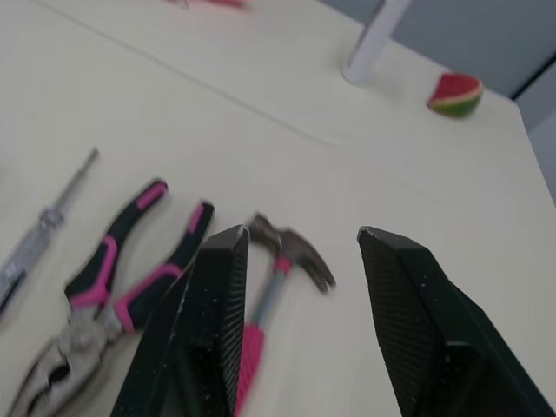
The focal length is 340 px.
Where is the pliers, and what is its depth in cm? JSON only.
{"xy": [70, 358], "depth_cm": 15.9}
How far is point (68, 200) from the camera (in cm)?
21.9
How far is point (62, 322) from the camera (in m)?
0.18
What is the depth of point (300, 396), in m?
0.19
